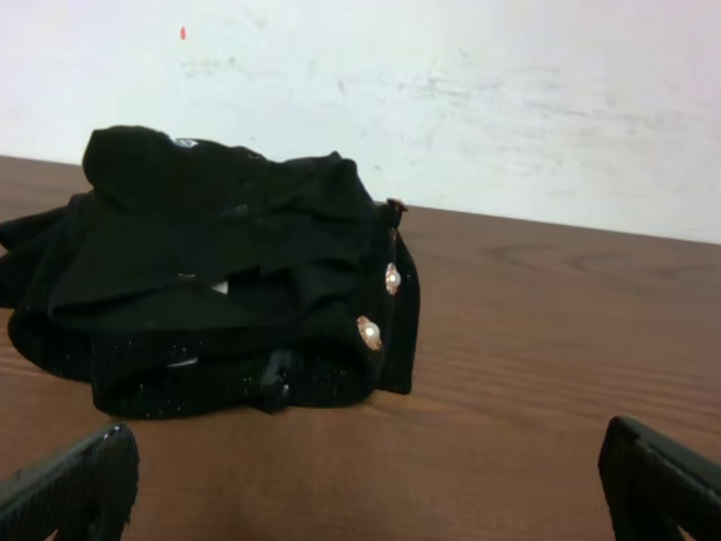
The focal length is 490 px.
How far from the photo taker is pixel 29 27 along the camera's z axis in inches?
20.61

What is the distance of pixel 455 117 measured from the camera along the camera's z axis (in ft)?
1.867

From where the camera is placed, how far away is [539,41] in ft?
1.727

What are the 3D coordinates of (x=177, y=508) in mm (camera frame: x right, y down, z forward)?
(-94, 123, 250)

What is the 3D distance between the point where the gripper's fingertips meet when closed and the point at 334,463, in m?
0.208

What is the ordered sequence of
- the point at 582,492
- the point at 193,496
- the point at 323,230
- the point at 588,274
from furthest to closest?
the point at 588,274, the point at 323,230, the point at 582,492, the point at 193,496

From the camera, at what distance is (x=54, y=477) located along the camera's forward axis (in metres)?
0.073

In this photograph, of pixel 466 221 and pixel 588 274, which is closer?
pixel 588 274

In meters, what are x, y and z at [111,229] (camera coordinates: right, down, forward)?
(-0.164, -0.027, 0.320)

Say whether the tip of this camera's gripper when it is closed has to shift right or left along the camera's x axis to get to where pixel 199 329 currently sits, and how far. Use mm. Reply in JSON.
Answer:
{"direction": "left", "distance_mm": 94}

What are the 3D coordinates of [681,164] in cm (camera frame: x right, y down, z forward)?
(39.4, -13.0, 59.5)

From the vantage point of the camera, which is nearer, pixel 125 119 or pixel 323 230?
pixel 323 230

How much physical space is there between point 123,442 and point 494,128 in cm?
56.2

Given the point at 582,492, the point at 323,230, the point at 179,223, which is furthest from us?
the point at 323,230

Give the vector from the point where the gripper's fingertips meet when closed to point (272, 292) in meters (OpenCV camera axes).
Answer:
(-0.055, -0.020, 0.217)

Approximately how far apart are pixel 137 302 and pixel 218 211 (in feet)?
0.315

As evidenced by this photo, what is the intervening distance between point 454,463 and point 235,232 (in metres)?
0.209

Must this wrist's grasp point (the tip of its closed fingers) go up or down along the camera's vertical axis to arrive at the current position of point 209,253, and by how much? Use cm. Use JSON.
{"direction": "up", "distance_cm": 4.5}

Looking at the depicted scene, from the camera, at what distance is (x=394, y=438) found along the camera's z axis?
0.308m

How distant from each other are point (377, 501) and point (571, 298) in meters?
0.308

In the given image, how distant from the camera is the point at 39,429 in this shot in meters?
0.279

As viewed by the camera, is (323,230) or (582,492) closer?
(582,492)

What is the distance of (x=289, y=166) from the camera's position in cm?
43.9

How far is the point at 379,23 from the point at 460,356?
363mm

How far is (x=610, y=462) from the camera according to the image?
9.2 cm

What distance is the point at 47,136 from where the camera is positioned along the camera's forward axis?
1.920ft

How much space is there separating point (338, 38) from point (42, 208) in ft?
1.176
